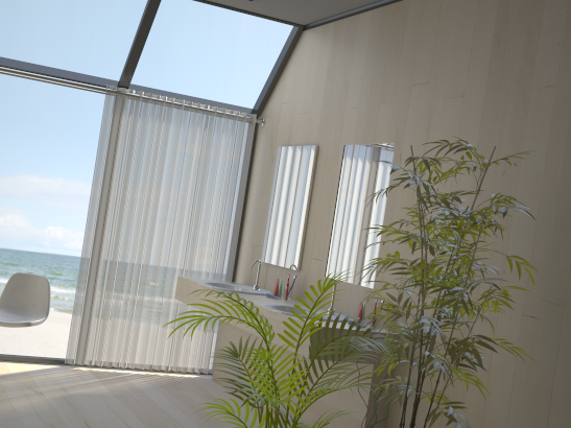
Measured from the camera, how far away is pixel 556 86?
13.6ft

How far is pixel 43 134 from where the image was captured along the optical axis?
54.8 ft

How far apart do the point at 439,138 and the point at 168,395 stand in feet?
8.93

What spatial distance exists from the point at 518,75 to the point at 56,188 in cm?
1343

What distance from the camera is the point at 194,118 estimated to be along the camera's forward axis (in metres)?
7.14

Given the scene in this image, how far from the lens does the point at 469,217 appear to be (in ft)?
12.3

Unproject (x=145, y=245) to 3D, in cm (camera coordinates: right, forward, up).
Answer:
(-106, 706, -24)

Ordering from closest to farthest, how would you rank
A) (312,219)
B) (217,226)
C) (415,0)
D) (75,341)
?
(415,0)
(312,219)
(75,341)
(217,226)

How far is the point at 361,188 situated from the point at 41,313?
2425 mm

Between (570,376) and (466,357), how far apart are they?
466 mm

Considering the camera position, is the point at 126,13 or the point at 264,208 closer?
the point at 264,208

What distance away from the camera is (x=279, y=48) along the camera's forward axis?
17.4 metres

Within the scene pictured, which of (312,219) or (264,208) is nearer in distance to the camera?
(312,219)

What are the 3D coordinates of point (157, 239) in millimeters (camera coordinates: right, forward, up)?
(-975, 7071, -195)

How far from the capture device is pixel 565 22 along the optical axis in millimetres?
4151

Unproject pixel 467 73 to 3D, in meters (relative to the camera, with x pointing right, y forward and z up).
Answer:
(0.95, 4.81, 0.73)

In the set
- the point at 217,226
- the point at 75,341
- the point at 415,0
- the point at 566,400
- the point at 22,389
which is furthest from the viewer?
the point at 217,226

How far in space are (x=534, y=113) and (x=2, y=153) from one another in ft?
45.0

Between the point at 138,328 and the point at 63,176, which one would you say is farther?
the point at 63,176

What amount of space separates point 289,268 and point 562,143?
9.22 feet

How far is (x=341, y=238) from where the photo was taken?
585 cm

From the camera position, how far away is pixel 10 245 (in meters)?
16.6

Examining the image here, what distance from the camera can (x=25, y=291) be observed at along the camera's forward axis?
6504 mm
